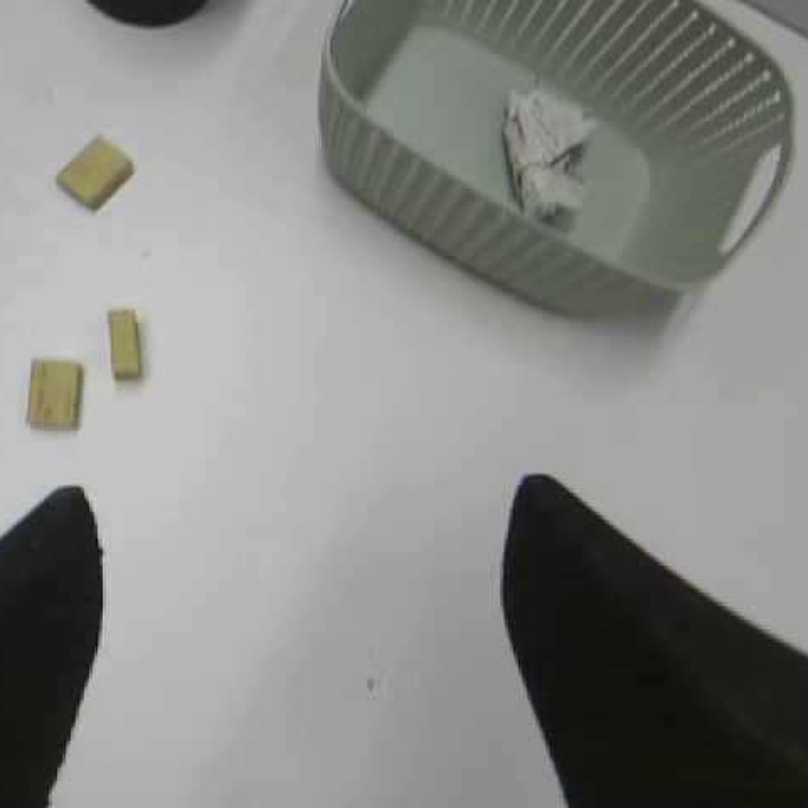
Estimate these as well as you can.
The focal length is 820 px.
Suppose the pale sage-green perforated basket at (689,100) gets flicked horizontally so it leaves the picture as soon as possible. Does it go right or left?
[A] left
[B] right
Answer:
B
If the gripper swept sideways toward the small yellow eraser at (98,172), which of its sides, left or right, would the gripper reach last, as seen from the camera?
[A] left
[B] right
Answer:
A
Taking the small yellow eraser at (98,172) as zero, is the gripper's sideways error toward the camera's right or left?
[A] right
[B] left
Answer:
A
